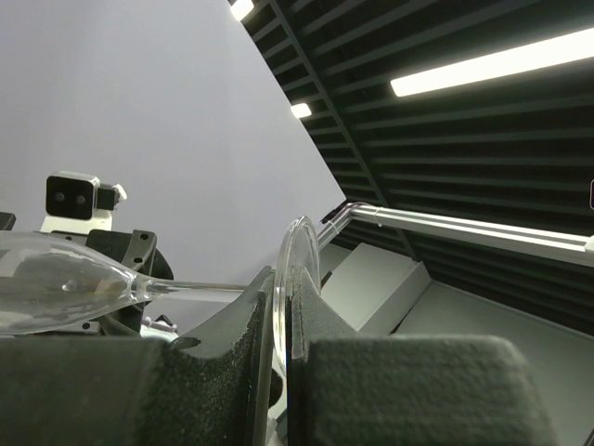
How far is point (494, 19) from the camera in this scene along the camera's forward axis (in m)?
1.767

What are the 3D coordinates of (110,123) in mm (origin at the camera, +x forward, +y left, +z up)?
(744, 391, 216)

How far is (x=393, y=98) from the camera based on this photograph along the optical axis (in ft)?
8.320

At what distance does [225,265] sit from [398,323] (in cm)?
333.2

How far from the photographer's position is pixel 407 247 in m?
3.750

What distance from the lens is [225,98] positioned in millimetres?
830

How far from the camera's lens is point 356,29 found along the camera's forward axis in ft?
7.276

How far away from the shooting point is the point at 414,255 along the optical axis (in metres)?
3.793

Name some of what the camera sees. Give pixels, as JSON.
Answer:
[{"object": "bowl", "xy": [51, 288]}]

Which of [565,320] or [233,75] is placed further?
[565,320]

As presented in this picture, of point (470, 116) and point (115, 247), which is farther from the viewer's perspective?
point (470, 116)

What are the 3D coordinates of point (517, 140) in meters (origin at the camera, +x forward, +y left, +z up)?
(2.158, -1.300, 0.521)

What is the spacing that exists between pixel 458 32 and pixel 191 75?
1.717 meters

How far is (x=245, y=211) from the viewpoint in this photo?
2.935ft

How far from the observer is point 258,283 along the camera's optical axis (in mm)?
119

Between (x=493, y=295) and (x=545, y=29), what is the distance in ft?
8.223

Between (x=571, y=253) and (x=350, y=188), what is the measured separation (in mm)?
3235

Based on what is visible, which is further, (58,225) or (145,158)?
(145,158)
